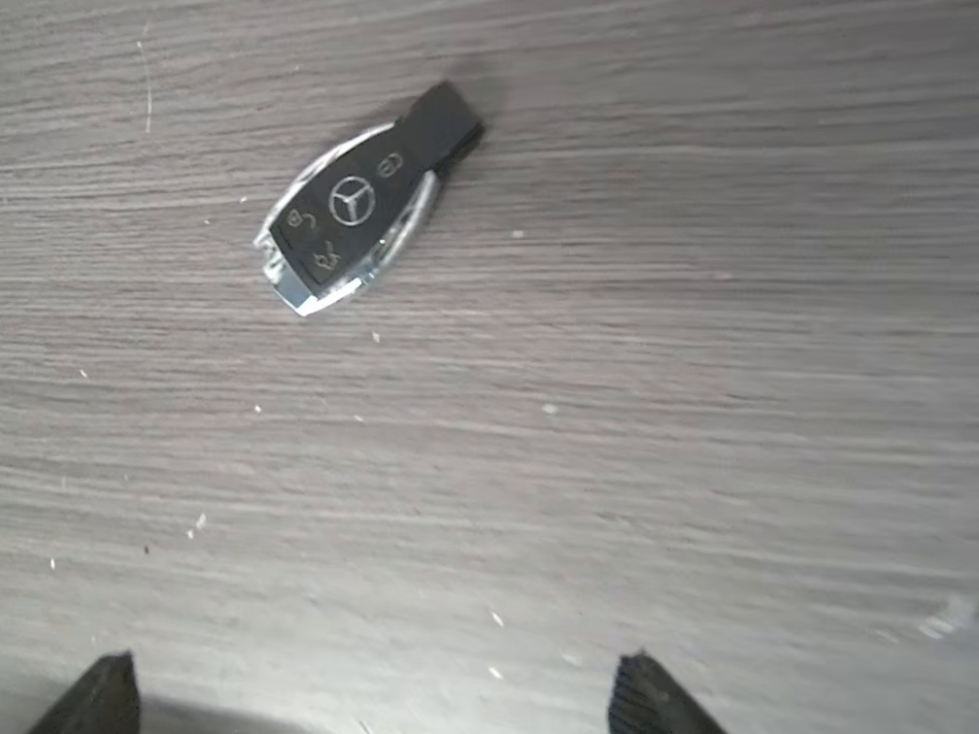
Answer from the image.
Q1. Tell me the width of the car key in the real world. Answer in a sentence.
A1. Edge to edge, the car key spans 0.033 m.

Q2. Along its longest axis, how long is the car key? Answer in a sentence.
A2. In real life, the car key is about 0.075 m long.

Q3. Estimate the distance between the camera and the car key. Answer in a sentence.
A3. The distance between the lens and the car key is 0.186 m.

